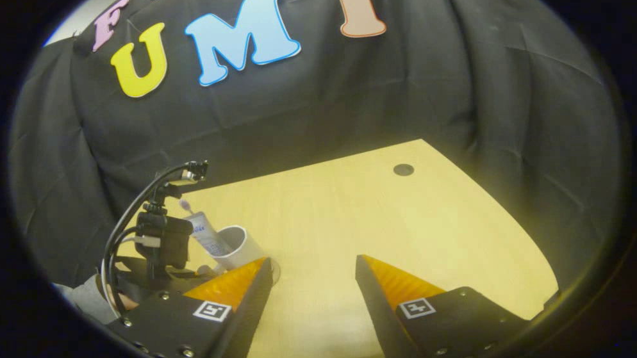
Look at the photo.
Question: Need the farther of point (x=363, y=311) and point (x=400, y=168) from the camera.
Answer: point (x=400, y=168)

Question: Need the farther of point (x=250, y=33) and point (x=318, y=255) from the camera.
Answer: point (x=250, y=33)

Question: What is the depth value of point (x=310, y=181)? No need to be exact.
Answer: around 0.58 m

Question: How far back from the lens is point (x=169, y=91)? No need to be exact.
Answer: around 0.54 m

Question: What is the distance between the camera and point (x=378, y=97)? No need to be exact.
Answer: around 0.58 m

